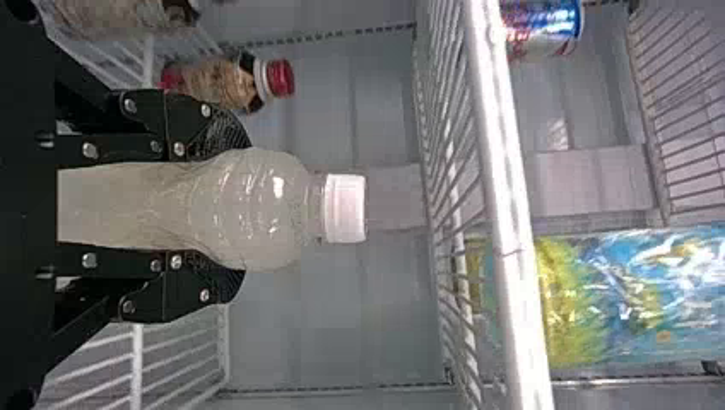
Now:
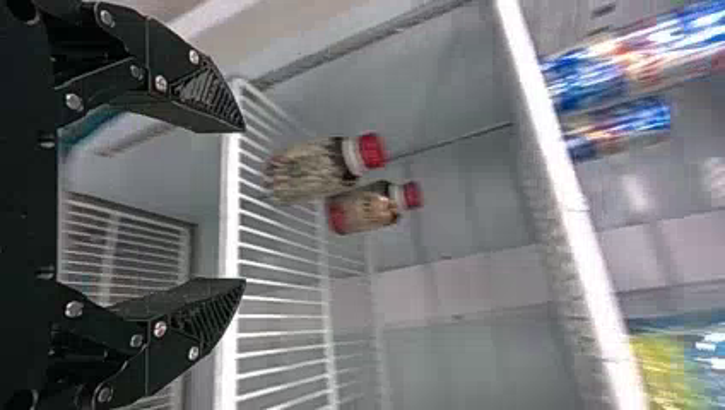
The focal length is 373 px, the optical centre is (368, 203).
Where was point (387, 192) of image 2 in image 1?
[251, 68]
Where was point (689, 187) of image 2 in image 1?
[566, 123]
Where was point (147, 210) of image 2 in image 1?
out of view
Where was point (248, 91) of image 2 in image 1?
out of view
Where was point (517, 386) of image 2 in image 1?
[373, 310]
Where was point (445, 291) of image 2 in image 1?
hidden
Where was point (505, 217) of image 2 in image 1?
[388, 131]
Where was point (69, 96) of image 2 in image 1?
on the gripper
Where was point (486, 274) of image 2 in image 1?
hidden
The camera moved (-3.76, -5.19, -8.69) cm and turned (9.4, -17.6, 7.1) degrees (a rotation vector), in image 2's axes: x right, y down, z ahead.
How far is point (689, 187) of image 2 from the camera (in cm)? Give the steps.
In image 1: (566, 123)
Lens distortion: small
With the camera's turn undone = (566, 123) rotated by (-9.4, 17.6, -7.1) degrees = (726, 137)
Parallax in y = 137 − 187 = -50 px
Pixels from centre = 137 − 203 = -66 px
Depth = (focal length × move down − pixels from centre × move ahead) / parallax = (373 × (-5.19) − (-66) × (-8.69)) / (-50) = (-1935.87 − 573.54) / (-50) = -2509.41 / (-50) = 50.2 cm
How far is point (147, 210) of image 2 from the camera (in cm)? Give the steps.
In image 1: out of view, so can't triangulate
Depth ≈ 76.8 cm
